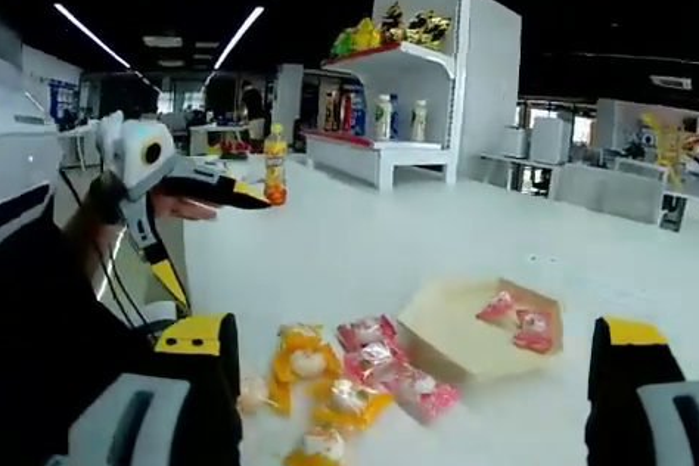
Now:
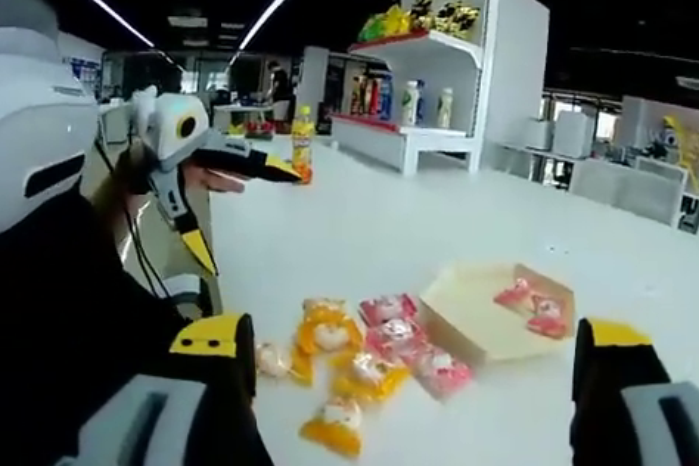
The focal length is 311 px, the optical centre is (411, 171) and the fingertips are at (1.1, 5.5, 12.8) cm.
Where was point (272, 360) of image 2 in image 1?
[248, 392]
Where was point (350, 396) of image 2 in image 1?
[330, 425]
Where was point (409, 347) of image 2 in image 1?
[390, 372]
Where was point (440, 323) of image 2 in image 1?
[421, 345]
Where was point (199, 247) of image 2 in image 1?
[170, 278]
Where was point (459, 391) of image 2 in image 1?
[444, 414]
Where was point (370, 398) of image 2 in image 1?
[352, 428]
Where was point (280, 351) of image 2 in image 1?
[257, 381]
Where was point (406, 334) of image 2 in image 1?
[386, 358]
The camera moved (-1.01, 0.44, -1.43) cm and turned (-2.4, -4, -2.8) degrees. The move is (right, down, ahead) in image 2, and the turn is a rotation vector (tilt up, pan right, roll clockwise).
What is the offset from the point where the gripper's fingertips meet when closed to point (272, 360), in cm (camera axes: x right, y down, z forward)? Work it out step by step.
In image 1: (248, 392)
Lens distortion: too large to triangulate
Depth by eye ≈ 22.4 cm
Right of the camera ≈ -12.7 cm
Down from the camera ≈ 17.2 cm
Offset = (right, down, depth) - fingertips = (-12.7, 17.2, 22.4) - (1.1, 5.5, 12.8) = (-13.8, 11.7, 9.6) cm
If I closed now, would that point be between the fingertips? no
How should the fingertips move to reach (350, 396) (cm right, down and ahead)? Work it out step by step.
In image 1: (330, 425)
Lens distortion: too large to triangulate
Depth by eye ≈ 20.4 cm
Right of the camera ≈ -5.1 cm
Down from the camera ≈ 18.5 cm
Offset = (right, down, depth) - fingertips = (-5.1, 18.5, 20.4) - (1.1, 5.5, 12.8) = (-6.2, 13.0, 7.6) cm
If I closed now, would that point be between the fingertips? no
